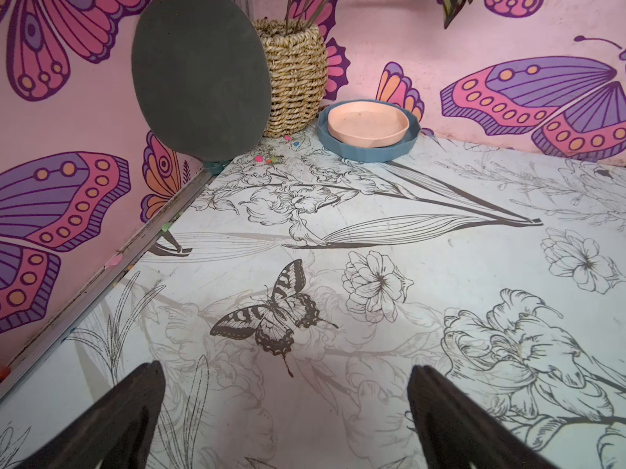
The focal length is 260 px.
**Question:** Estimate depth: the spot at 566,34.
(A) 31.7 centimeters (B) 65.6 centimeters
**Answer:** A

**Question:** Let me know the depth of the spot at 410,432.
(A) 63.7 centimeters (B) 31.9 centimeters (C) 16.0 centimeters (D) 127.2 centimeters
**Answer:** C

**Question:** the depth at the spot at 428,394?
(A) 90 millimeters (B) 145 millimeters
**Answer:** A

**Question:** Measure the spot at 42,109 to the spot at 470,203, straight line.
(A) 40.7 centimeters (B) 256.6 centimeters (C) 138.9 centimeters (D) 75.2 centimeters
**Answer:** A

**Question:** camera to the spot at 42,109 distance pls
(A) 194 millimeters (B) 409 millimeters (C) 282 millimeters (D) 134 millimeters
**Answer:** A

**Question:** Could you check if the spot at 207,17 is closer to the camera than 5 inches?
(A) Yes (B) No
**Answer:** B

